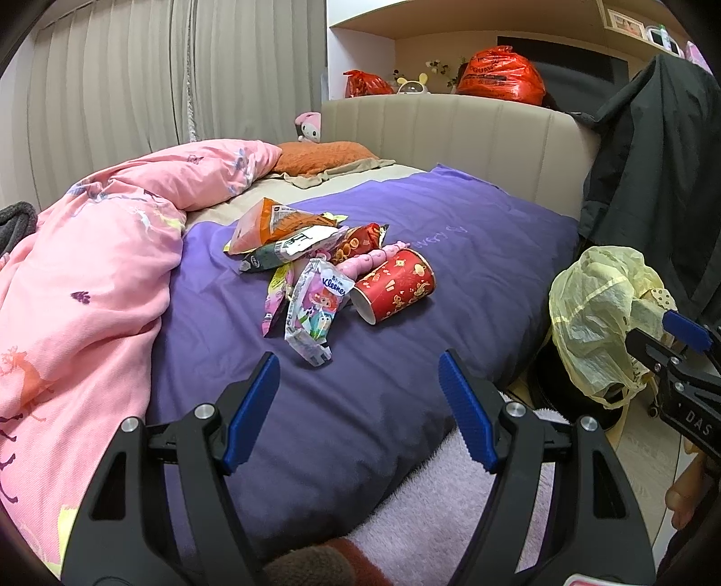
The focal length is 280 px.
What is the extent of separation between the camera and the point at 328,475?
0.587 ft

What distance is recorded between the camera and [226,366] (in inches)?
10.49

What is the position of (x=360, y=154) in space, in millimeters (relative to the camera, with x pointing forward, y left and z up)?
(1006, -11, 529)

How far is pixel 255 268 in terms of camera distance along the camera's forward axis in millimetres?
405

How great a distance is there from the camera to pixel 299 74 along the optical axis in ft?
5.82

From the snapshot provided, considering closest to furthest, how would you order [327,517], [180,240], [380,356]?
1. [327,517]
2. [380,356]
3. [180,240]

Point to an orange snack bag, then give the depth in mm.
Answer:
[271,222], 351 mm

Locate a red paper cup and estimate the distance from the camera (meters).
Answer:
[396, 285], 0.301 meters

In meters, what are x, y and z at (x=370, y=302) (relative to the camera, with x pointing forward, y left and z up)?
(0.292, -0.014, -0.016)

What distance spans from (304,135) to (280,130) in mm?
204

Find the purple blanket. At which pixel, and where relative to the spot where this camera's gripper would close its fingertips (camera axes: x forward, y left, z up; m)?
[406, 316], offset (0.196, -0.059, 0.001)

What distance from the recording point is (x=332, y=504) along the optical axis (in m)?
0.16

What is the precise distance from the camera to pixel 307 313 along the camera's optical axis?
0.27 metres

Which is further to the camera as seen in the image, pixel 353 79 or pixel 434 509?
pixel 353 79

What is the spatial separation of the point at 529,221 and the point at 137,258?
2.600ft

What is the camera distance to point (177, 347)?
0.930ft

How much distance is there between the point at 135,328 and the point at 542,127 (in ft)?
3.52

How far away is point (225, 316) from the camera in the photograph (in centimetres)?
33.0

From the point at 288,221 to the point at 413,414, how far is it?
0.925ft

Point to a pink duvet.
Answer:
(90, 271)

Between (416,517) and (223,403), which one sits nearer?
(223,403)

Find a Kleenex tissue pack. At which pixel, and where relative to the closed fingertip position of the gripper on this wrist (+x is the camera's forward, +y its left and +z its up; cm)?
(316, 306), offset (14.4, 4.1, 1.6)

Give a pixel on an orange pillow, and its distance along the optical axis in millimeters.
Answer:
[324,158], 929 millimeters
